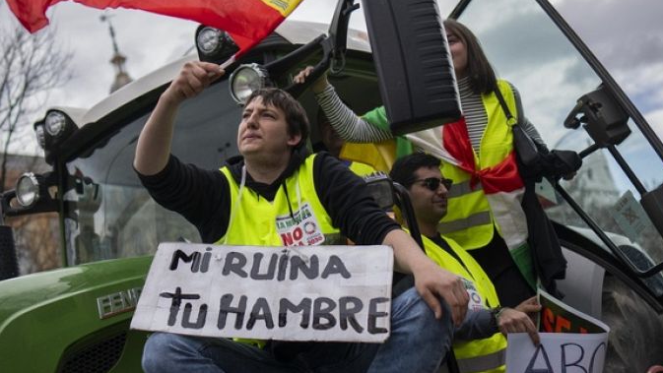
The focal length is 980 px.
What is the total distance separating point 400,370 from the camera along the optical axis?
8.92 feet

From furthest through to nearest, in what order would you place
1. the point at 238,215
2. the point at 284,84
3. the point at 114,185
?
the point at 114,185, the point at 284,84, the point at 238,215

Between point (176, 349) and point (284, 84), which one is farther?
point (284, 84)

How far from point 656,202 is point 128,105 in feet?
7.83

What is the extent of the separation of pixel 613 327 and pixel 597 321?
678mm

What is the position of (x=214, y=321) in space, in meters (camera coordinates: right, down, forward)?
(-0.32, 0.37, 2.67)

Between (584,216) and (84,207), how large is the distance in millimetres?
2348

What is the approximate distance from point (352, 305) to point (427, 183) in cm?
128

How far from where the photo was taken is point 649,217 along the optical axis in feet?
14.3

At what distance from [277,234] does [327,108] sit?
938 mm

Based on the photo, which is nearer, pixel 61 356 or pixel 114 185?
pixel 61 356

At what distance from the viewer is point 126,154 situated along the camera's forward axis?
4533mm

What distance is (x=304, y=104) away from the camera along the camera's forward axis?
4190 millimetres

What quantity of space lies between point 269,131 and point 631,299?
6.47 feet

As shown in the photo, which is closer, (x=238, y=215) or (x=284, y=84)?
(x=238, y=215)

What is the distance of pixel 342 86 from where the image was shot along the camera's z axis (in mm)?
4702

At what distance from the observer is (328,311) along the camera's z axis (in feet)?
8.75

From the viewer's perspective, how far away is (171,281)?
108 inches

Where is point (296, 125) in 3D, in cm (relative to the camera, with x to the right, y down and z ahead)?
(-12, -20, 319)

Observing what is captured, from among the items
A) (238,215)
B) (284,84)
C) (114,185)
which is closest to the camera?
(238,215)

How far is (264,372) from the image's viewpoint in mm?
2829

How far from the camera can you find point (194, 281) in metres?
2.74

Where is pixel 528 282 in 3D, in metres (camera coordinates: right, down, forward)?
(0.82, 0.40, 4.17)
